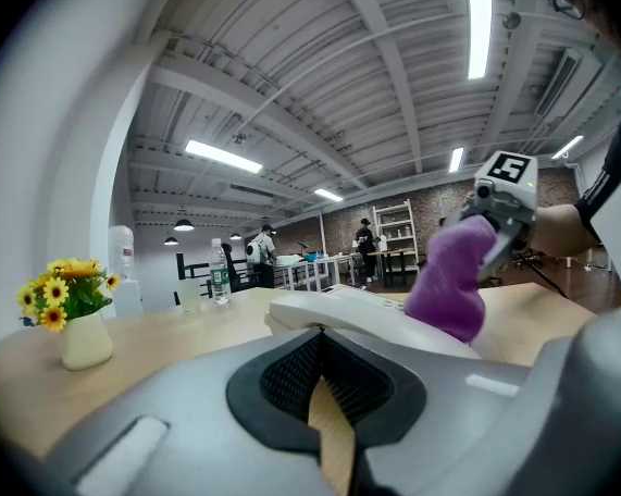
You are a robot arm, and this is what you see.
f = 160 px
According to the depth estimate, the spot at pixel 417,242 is 3.86 m from the camera.
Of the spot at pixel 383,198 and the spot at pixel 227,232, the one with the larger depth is the spot at pixel 227,232.
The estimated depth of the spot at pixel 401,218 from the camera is 4.13 m.
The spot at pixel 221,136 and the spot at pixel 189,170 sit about 1.08 m from each other.
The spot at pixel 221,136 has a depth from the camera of 2.11 m.
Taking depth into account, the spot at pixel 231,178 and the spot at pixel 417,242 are 4.77 m apart.
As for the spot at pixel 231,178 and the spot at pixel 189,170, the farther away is the spot at pixel 231,178.
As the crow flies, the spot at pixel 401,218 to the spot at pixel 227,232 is 5.82 m.
